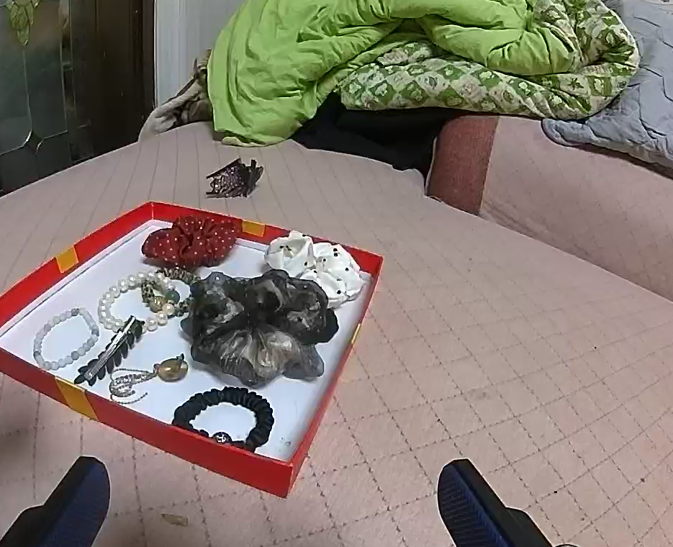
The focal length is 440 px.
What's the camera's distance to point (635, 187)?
Approx. 60.0cm

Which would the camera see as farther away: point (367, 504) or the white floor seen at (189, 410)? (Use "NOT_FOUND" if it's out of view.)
NOT_FOUND

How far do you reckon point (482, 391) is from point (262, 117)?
Approx. 60.4cm

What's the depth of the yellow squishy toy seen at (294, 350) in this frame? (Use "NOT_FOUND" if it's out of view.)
NOT_FOUND

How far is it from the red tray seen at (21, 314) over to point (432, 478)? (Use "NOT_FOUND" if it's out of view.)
Approx. 33.3cm

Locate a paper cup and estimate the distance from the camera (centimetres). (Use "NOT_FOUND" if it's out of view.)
NOT_FOUND

